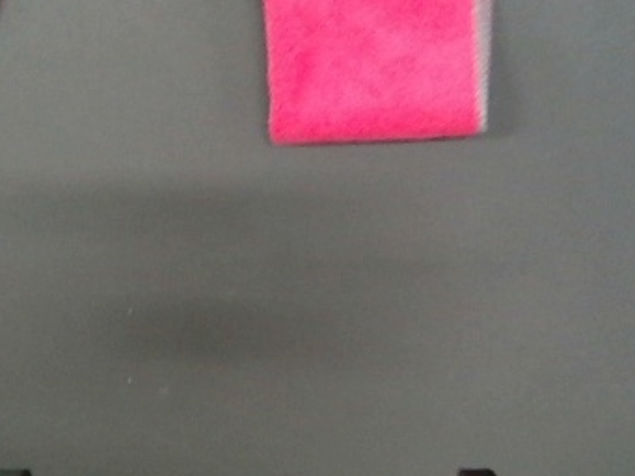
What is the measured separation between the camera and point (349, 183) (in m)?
0.434

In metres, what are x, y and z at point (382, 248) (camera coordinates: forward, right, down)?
(0.442, 0.039, 0.006)

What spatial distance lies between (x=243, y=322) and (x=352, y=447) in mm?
112

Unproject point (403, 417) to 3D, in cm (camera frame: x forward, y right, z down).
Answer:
(47.1, 5.5, 11.7)

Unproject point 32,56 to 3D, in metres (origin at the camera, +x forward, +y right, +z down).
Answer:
(0.443, -0.179, -0.114)

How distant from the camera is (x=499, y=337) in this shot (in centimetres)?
44.6

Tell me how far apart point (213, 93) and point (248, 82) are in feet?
0.076

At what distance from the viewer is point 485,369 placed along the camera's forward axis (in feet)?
1.487

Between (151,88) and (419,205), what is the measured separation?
0.177 m

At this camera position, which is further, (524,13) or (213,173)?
(213,173)

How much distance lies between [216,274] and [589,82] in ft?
0.811

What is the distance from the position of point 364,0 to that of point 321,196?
116 mm

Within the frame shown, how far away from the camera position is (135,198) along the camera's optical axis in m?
0.459

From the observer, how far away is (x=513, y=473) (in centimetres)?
47.0

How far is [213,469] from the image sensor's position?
1.659 feet

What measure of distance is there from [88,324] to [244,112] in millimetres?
186

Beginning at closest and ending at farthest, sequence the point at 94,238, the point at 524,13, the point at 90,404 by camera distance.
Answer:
the point at 524,13 → the point at 94,238 → the point at 90,404

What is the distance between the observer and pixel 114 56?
0.435 m

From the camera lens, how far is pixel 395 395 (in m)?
0.467

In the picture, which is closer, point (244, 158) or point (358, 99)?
point (358, 99)

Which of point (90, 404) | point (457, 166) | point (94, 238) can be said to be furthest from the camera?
point (90, 404)

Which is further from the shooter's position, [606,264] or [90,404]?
[90,404]

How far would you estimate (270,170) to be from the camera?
439 mm
